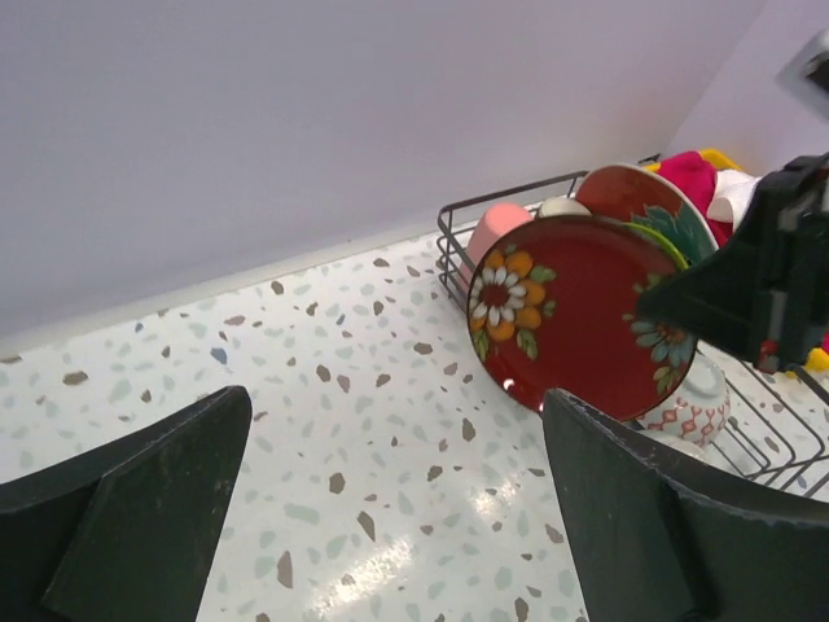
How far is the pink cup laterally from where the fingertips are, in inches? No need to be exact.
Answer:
4 in to the right
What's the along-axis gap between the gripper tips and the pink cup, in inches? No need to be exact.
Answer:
~13 in
